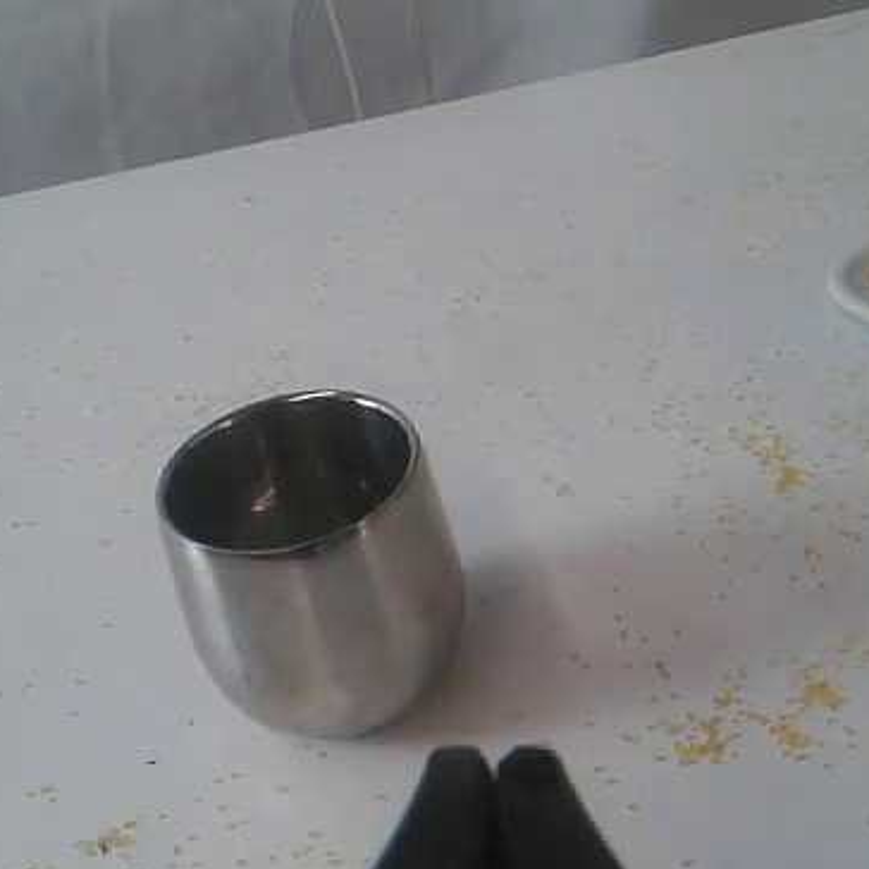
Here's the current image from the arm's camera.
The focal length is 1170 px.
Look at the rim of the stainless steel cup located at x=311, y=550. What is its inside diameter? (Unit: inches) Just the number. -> 2.4
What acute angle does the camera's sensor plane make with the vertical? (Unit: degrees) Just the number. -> 34
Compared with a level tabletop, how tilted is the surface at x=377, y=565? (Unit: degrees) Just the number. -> 86
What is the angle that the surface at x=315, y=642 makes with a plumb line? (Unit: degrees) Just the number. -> 1
